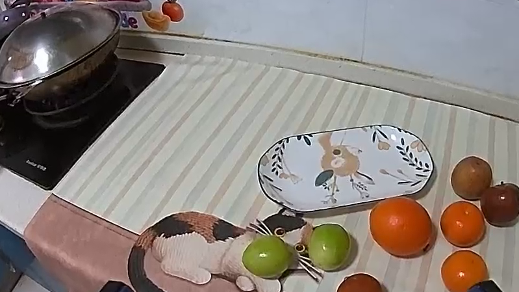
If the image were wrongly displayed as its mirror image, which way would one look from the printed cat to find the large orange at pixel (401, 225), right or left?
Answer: left
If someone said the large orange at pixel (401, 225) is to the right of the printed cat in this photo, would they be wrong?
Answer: no
